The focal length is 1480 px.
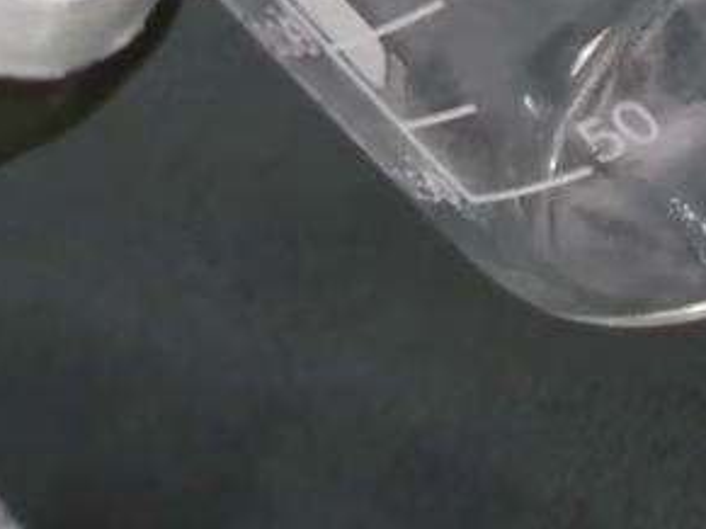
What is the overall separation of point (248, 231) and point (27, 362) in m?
0.051

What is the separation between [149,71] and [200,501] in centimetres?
11.8

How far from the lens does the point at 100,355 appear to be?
0.288 meters

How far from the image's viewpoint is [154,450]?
271mm

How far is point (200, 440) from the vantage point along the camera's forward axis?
270mm

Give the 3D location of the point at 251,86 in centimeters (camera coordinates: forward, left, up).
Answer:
(32.7, 2.3, 4.0)

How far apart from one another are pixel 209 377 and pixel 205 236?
3.6 centimetres

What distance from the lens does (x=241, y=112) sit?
0.322 metres

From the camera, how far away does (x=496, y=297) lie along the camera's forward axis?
10.80 inches

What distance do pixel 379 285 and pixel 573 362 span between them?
1.62 inches

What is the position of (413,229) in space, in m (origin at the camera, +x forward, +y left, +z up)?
(0.289, -0.012, 0.007)

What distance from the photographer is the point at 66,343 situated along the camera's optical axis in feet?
0.960

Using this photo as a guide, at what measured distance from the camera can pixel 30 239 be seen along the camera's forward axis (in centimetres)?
31.4

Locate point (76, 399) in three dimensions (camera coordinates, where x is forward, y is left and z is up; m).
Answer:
(0.283, 0.053, -0.026)

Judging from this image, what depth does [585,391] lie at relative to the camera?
0.257 metres

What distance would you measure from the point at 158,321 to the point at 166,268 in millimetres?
14

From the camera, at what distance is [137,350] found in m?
0.287
